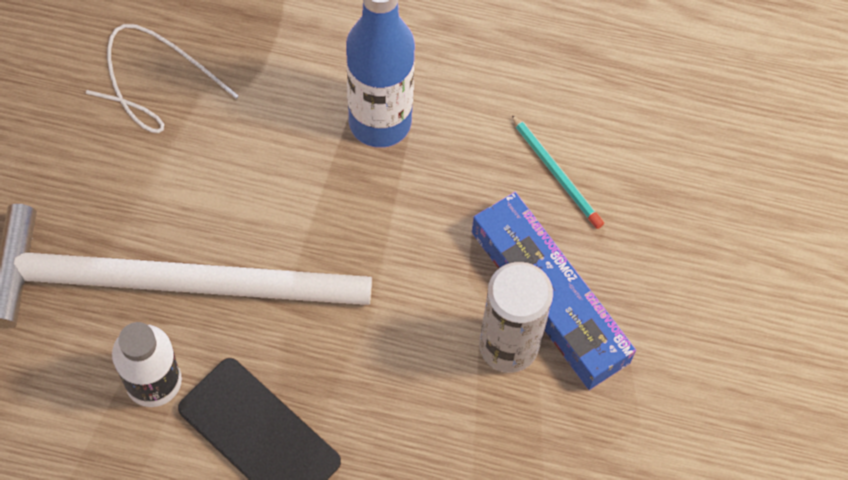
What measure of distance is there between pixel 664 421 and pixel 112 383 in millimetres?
485

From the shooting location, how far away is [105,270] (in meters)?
1.421

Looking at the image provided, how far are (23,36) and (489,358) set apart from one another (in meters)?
0.554

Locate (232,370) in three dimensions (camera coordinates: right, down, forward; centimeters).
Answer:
(-16.8, 11.4, 140.4)

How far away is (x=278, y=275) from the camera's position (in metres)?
1.423

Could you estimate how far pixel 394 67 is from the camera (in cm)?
137.6

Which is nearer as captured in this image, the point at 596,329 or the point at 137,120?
the point at 596,329

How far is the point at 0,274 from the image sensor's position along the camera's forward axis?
1.416 metres

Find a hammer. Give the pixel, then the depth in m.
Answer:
[153,274], 1.420 m

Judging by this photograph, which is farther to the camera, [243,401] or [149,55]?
[149,55]

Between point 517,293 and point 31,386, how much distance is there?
1.441 ft

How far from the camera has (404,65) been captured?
138.2cm

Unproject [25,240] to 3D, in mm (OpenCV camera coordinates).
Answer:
(-357, 0, 1434)

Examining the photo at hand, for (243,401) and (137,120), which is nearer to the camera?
(243,401)

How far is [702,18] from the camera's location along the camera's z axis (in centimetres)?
157.1

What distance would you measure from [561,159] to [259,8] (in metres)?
0.331

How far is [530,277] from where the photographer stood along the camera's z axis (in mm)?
1311

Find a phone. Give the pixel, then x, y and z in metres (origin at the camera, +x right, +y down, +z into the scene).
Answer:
(256,427), at (-0.145, 0.162, 1.384)

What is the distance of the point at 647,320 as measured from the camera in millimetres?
1442
